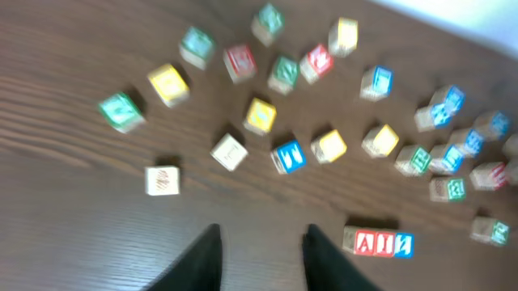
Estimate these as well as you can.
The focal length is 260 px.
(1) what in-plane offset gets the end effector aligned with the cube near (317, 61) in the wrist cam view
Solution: Right 7.6 cm / up 2.0 cm
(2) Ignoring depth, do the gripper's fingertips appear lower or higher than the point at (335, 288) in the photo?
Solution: Higher
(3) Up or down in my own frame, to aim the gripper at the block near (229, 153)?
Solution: Down
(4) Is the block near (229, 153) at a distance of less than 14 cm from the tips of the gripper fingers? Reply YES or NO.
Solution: NO
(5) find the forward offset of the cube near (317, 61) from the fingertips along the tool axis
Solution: Approximately 29.3 cm
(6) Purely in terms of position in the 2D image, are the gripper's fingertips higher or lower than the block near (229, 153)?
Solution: Lower
